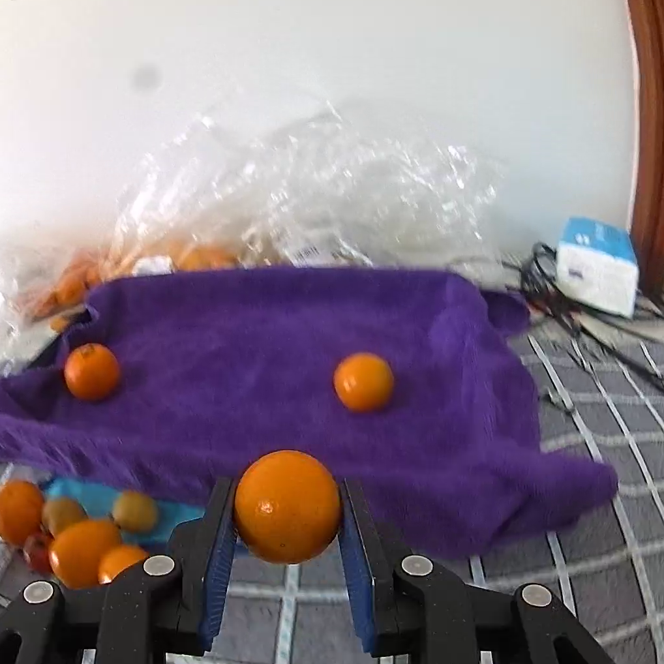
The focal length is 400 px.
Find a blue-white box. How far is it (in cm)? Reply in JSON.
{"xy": [597, 263], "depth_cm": 28.2}
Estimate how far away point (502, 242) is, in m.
0.429
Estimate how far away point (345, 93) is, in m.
0.354
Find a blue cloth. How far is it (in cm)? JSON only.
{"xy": [88, 495], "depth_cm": 21.4}
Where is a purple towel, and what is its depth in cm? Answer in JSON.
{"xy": [280, 342], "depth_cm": 30.3}
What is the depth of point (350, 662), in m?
0.133
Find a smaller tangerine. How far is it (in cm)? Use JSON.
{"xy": [287, 506], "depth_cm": 9.9}
